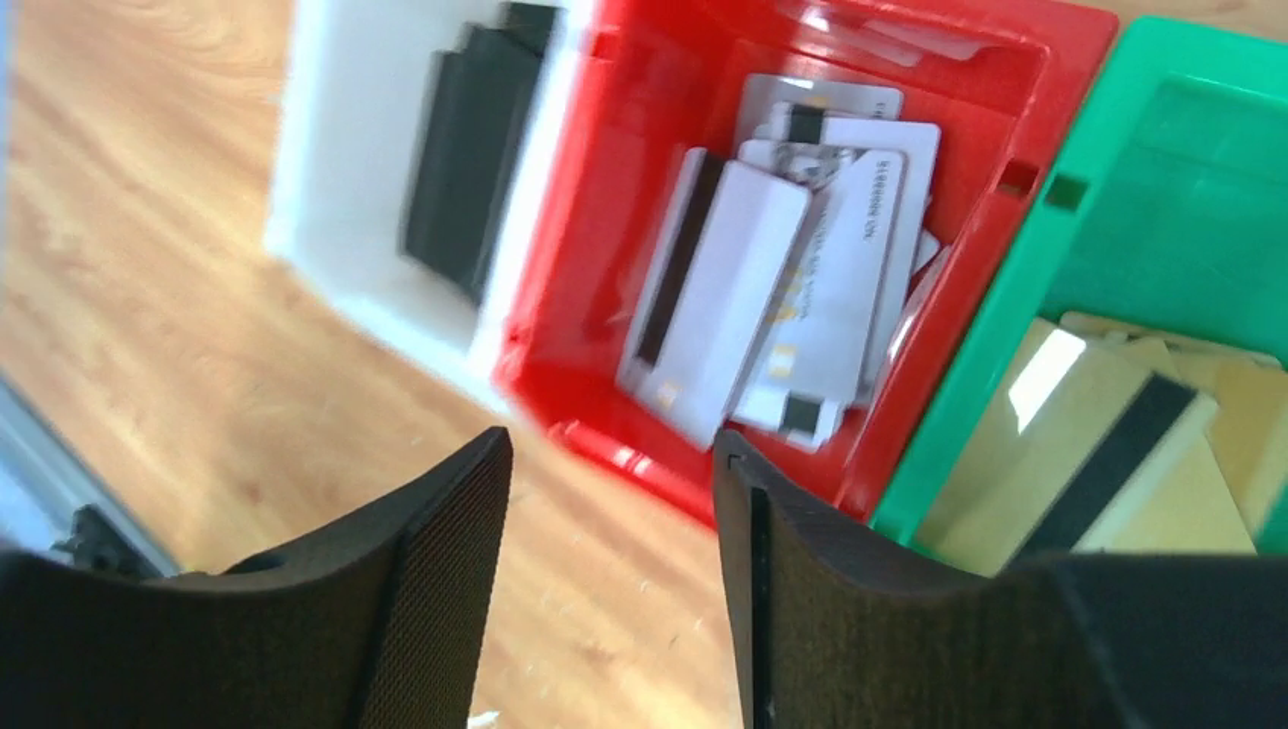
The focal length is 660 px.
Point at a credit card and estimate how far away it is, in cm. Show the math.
Pixel: (735, 213)
Edge pixels: (664, 420), (751, 167)
Span in the image = √((751 − 664)² + (420 − 167)²) = 268 px
True span ≈ 10.0 cm
Distance = focal length × true span / span in the image = 660 × 10.0 / 268 = 24.6 cm
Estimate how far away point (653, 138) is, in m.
0.21
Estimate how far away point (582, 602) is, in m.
0.32
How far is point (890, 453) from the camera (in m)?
0.16
